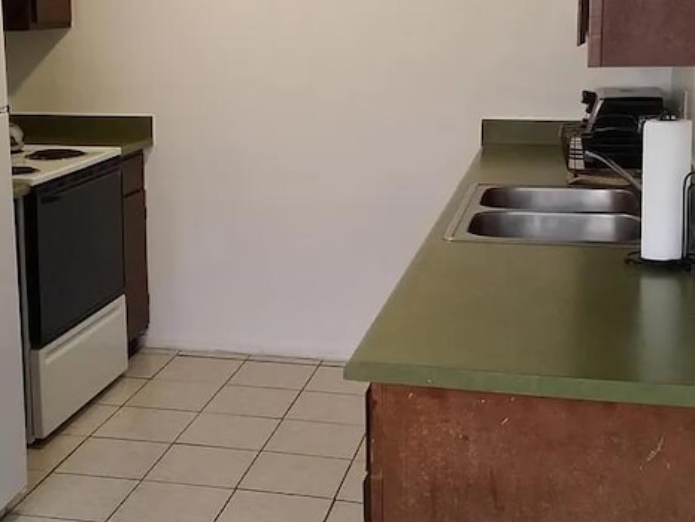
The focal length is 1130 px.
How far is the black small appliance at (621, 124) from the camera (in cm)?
354.5
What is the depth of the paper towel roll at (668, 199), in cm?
224.2
